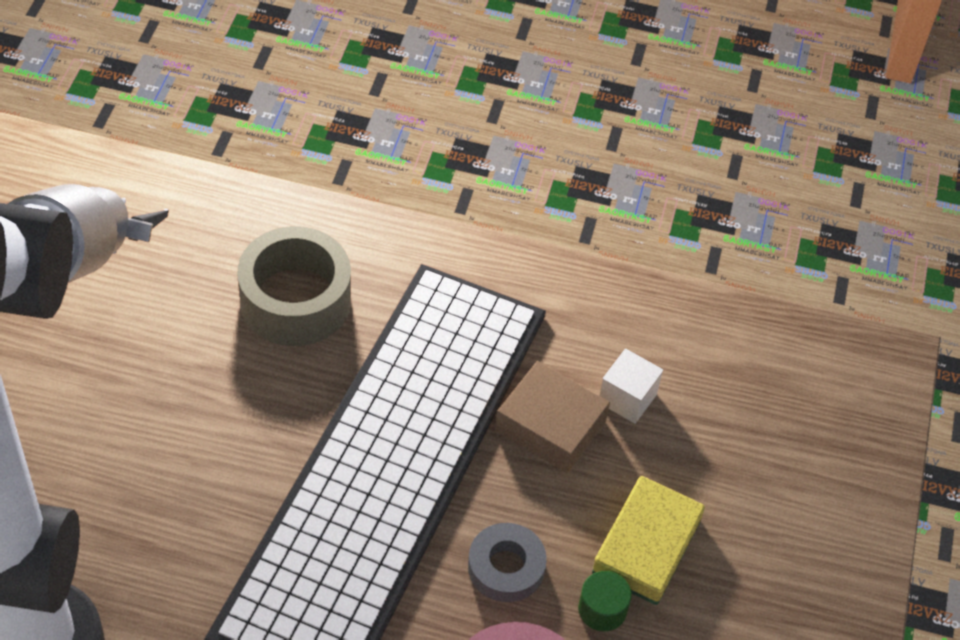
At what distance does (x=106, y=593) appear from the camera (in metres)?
1.450

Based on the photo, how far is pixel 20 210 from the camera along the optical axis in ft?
3.924

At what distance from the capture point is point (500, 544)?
148.4cm

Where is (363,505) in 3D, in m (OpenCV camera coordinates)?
(-0.101, 0.161, 1.498)

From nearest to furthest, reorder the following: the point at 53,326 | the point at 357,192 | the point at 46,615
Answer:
the point at 46,615, the point at 53,326, the point at 357,192

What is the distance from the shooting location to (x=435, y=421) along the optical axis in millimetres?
1549

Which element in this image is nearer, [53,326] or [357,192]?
[53,326]

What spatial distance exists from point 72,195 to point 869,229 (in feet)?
5.250

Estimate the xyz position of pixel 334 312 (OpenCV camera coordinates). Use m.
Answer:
(-0.134, -0.007, 1.595)

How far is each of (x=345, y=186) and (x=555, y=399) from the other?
3.730ft

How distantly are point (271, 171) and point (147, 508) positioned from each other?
1.195 meters

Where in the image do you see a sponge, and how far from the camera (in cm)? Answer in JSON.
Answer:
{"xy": [650, 538], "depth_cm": 148.1}

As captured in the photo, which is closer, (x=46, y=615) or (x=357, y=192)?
(x=46, y=615)

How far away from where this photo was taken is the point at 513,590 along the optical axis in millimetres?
1452

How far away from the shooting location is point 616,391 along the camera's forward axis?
5.123 ft

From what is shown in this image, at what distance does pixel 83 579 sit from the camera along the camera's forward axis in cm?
145.7

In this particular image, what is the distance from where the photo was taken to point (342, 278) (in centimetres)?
159.9

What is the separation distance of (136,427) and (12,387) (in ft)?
0.401
